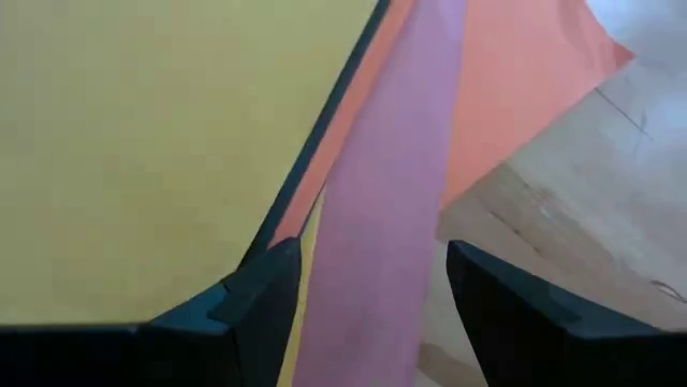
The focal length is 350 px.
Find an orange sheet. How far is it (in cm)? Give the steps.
Position in the image: (540, 49)
Endpoints: (464, 40), (538, 132)
Size in the image = √((538 − 464)² + (132 − 40)²) = 118 px
Physical size ≈ 5.0 cm
Distance from the camera = focal length × physical size ÷ size in the image = 350 × 5.0 ÷ 118 = 14.8 cm
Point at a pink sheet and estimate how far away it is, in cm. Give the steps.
Position in the image: (388, 177)
Endpoints: (328, 185), (439, 202)
Size in the image = √((439 − 328)² + (202 − 185)²) = 112 px
Physical size ≈ 4.3 cm
Distance from the camera = focal length × physical size ÷ size in the image = 350 × 4.3 ÷ 112 = 13.4 cm
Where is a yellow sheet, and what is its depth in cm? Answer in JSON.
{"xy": [163, 91], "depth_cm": 11.9}
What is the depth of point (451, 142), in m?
0.14
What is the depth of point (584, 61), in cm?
16.0
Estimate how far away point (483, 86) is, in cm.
14.6
